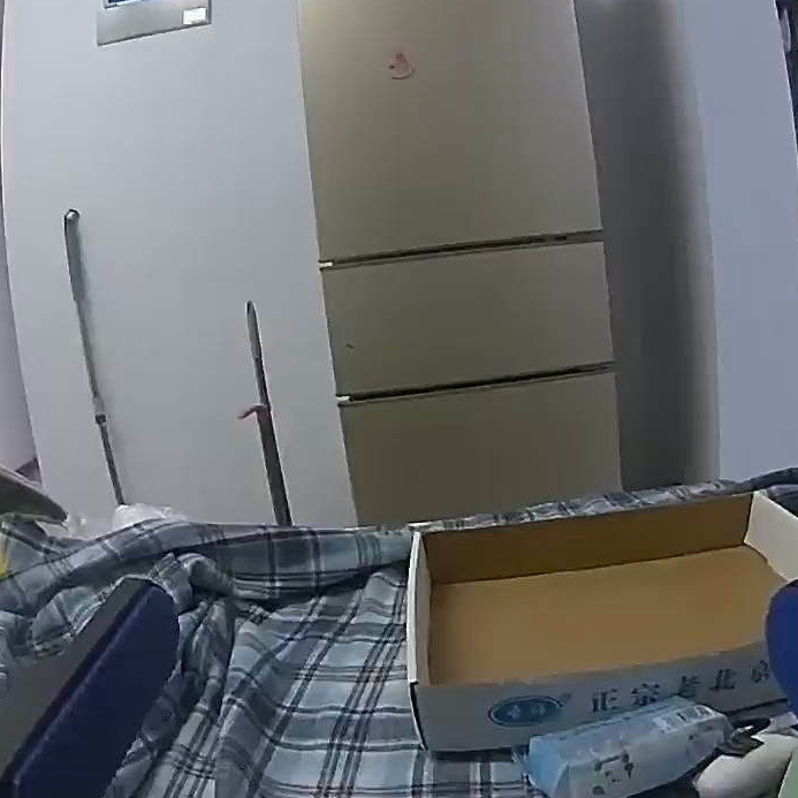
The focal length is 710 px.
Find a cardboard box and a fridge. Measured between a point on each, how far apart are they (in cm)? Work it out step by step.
Cardboard box: at (534, 627), depth ≈ 40.0 cm
Fridge: at (458, 221), depth ≈ 126.2 cm
Gap across the image ≈ 43.5 cm
Depth gap = 126.2 - 40.0 = 86.2 cm
Total distance = √(gap across the image² + depth gap²) = √(43.5² + 86.2²) = 96.6 cm
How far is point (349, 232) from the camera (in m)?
1.241
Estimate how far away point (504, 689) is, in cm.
28.3
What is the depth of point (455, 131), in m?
1.234
